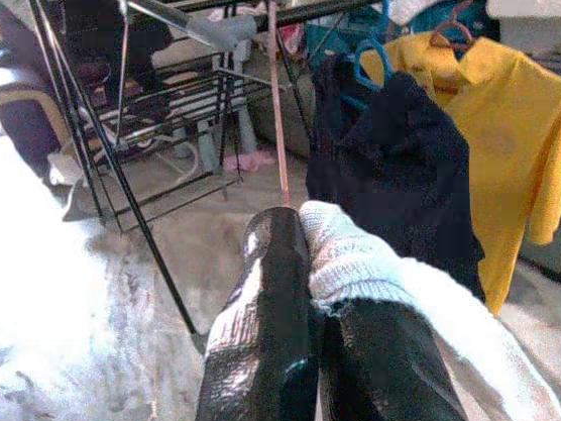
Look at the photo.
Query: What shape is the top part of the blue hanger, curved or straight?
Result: Curved
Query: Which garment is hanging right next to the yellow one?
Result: A dark, sleeveless-looking top
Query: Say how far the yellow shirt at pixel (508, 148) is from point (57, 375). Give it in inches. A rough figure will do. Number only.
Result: 46
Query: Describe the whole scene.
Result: A gripper with black fingers holds a white knitted cloth in a cluttered laundry area. A dark garment and a yellow shirt hang on the right, and a black metal rack stands on the left. The floor is pale, with bright light washing out the left side.
